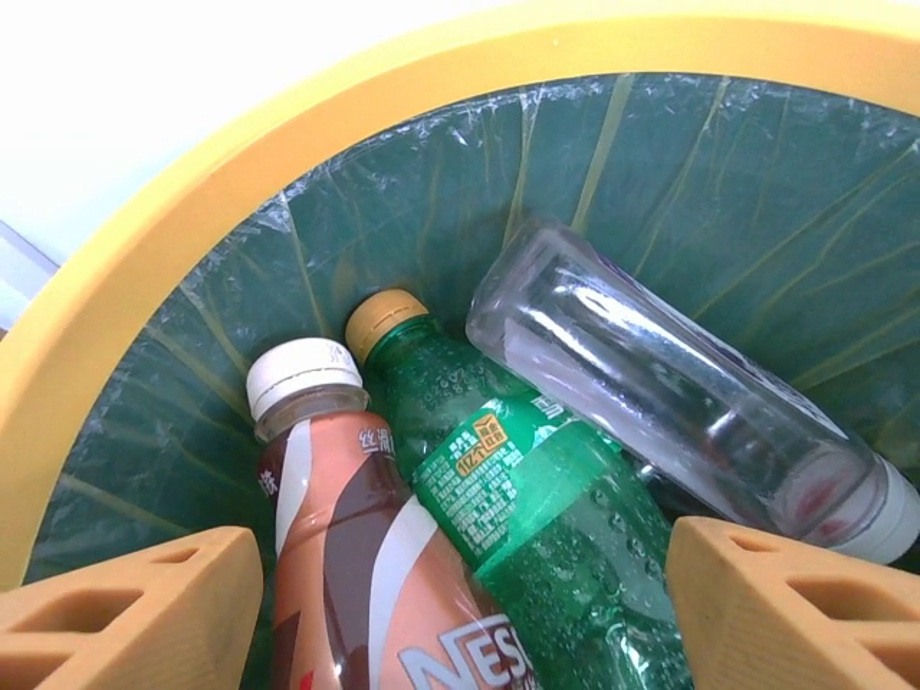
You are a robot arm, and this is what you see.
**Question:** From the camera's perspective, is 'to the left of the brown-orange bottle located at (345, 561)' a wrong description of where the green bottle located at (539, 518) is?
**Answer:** yes

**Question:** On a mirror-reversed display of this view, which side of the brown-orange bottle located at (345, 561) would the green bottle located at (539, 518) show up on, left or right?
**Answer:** left

